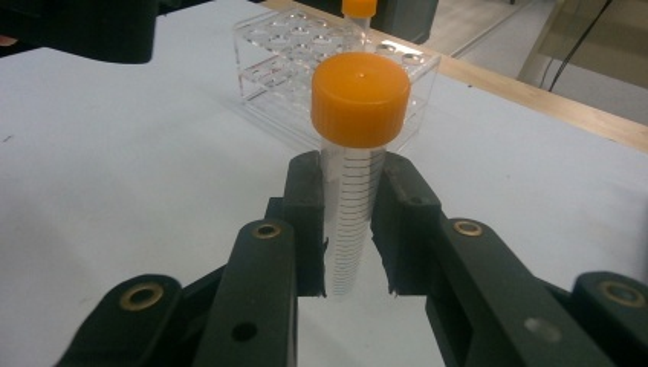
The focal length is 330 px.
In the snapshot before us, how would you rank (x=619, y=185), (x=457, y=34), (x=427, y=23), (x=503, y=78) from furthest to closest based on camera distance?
(x=457, y=34)
(x=427, y=23)
(x=503, y=78)
(x=619, y=185)

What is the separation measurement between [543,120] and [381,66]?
0.347 metres

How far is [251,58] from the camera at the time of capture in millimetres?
392

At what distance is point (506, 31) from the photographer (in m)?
2.323

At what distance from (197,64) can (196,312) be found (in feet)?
1.202

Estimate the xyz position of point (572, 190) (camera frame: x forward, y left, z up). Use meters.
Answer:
(0.266, -0.201, -0.006)

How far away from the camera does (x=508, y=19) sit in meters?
2.505

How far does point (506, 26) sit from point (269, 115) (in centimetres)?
270.5

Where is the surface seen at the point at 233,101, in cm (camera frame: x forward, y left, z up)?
(32.7, 8.9, 8.0)

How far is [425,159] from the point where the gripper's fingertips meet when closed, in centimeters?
18.9

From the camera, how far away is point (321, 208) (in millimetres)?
76

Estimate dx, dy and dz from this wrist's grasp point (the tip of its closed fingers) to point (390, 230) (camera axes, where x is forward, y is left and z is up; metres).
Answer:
(-0.030, -0.008, -0.005)

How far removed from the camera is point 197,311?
0.067 meters

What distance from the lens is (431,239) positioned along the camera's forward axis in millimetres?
78

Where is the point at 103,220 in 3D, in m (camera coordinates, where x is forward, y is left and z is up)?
(0.220, 0.147, -0.025)

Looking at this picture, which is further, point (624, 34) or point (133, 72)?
point (624, 34)

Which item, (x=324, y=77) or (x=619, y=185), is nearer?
(x=324, y=77)

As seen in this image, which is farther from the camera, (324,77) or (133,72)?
(133,72)

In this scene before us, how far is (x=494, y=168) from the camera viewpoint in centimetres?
27.9

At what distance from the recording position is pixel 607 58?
1.141 meters

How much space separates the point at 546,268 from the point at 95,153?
34.1 cm

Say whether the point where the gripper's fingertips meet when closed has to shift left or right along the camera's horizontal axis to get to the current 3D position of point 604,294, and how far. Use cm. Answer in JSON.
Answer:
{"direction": "right", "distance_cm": 3.9}

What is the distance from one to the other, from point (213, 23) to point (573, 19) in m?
1.283

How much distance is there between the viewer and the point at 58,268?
19.5 centimetres

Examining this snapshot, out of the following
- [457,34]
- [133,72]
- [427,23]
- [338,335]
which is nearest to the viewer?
[338,335]

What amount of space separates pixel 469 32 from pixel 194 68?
7.824 ft

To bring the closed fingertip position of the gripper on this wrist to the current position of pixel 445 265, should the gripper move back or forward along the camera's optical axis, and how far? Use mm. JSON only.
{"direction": "back", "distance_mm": 43}
